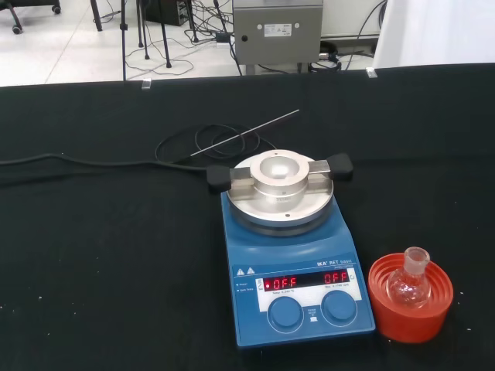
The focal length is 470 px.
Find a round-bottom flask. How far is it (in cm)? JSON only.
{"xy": [409, 282], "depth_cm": 54.1}
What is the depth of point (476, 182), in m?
0.762
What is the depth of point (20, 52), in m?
2.995
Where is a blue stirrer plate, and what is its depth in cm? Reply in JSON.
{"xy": [291, 258], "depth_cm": 57.5}
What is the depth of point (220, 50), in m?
2.905
